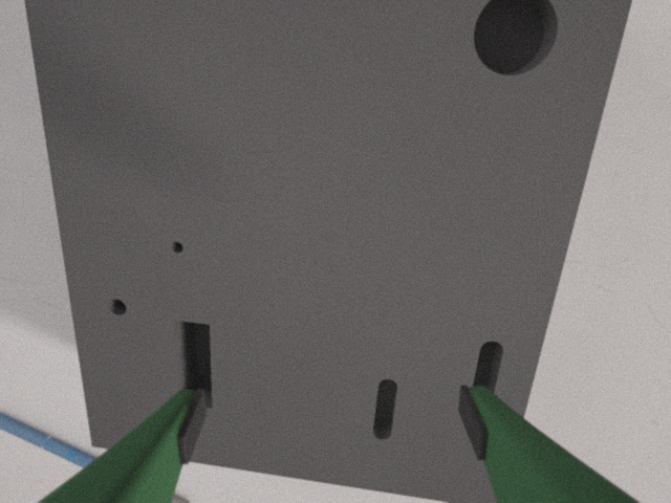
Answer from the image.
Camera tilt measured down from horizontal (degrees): 67 deg
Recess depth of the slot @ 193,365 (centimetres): 1.8 centimetres
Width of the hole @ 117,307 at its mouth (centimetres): 0.7 centimetres
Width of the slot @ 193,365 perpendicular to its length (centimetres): 1.4 centimetres
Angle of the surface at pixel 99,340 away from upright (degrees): 90 deg
